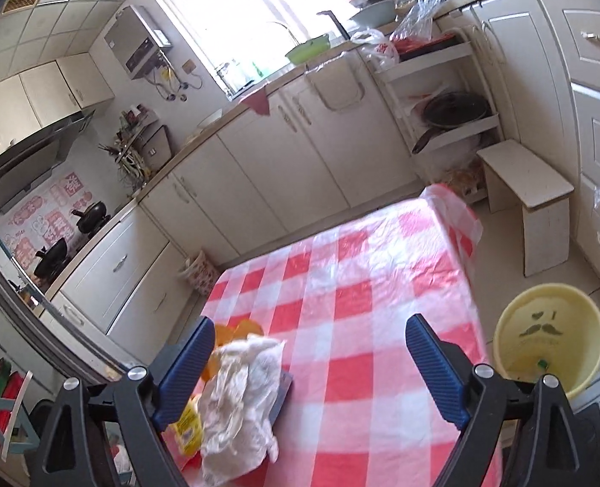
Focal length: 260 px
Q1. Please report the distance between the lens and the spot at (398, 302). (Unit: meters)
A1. It's 0.29 m away.

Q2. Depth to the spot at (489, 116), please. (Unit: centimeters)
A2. About 66 cm.

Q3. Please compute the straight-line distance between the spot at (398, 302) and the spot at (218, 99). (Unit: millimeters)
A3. About 1741 mm.

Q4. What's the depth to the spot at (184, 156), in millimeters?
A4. Roughly 1231 mm.

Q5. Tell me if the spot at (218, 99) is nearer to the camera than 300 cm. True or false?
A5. true

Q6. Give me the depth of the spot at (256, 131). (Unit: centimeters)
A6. 110 cm from the camera.

